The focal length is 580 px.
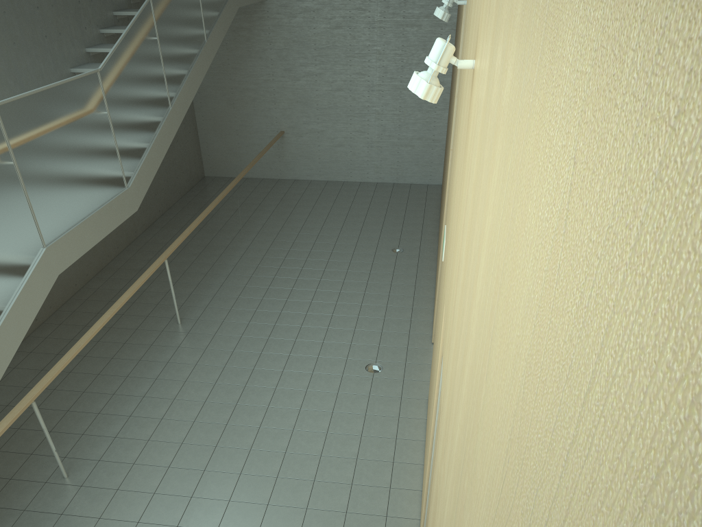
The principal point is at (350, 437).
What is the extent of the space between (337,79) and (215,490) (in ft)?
28.4

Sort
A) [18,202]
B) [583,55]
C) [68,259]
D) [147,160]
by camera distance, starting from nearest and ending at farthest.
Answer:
[583,55]
[18,202]
[68,259]
[147,160]

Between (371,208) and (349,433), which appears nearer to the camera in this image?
(349,433)

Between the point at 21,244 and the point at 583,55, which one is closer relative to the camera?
the point at 583,55

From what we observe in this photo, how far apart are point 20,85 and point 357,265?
441cm

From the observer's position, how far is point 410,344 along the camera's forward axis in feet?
21.8

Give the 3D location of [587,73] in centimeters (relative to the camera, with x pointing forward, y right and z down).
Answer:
(38, 15, -23)

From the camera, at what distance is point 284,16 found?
32.0 feet

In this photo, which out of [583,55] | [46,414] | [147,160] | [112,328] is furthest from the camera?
[112,328]

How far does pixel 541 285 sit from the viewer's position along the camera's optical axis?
471 millimetres

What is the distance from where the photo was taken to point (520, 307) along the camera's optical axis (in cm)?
57

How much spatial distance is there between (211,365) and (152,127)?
8.51ft

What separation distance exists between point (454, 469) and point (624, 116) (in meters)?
1.03

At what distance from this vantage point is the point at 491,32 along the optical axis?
1269 millimetres

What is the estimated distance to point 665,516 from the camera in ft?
0.68

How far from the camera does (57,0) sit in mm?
6863

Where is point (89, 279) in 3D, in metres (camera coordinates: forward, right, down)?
(7.98, -3.58, -2.17)

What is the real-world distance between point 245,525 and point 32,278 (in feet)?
8.29

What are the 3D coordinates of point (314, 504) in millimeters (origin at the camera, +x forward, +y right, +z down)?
(4737, -298, 536)

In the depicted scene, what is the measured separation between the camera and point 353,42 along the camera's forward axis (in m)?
9.85

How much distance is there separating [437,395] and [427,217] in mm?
7243

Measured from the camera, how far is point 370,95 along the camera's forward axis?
10324 mm

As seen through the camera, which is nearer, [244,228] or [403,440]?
[403,440]
